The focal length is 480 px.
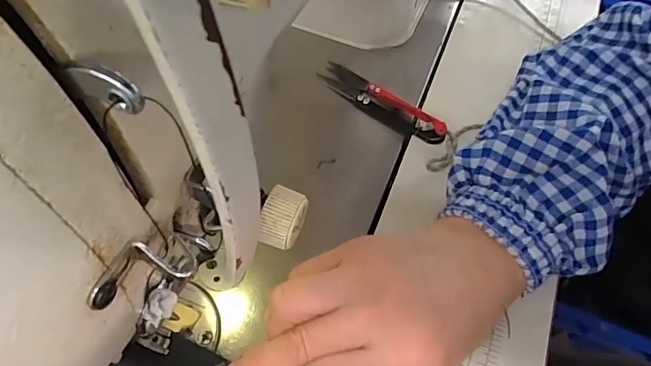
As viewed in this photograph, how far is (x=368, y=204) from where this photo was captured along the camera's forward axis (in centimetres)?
51.0

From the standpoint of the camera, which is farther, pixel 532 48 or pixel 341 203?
pixel 341 203

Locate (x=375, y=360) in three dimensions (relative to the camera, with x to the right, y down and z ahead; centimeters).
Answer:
(2.1, 7.4, 19.6)

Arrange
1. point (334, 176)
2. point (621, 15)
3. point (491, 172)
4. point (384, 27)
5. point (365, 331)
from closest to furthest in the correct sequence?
point (365, 331) → point (491, 172) → point (621, 15) → point (384, 27) → point (334, 176)

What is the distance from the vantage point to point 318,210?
0.502 meters

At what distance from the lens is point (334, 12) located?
372 millimetres

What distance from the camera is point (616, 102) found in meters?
0.283

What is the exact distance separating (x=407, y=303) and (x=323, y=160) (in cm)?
28.9

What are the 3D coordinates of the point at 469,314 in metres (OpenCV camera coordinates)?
(0.067, 0.061, 0.218)

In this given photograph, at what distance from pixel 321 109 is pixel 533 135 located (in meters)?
0.226

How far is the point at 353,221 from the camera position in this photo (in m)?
0.511

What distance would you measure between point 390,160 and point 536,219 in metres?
0.254

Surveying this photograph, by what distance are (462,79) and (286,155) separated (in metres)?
0.184

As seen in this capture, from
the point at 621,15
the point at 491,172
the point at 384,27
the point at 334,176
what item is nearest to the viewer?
the point at 491,172

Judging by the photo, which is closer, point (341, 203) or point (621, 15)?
point (621, 15)

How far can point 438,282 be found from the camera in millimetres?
220

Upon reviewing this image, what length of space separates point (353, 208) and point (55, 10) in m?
0.437

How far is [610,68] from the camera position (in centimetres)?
29.6

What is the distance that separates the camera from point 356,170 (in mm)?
494

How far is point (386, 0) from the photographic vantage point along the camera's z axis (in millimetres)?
378

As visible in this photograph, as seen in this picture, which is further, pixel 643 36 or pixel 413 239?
pixel 643 36

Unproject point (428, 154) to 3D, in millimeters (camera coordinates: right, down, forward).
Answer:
(72, -19, 332)

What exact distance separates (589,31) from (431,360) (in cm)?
26.1
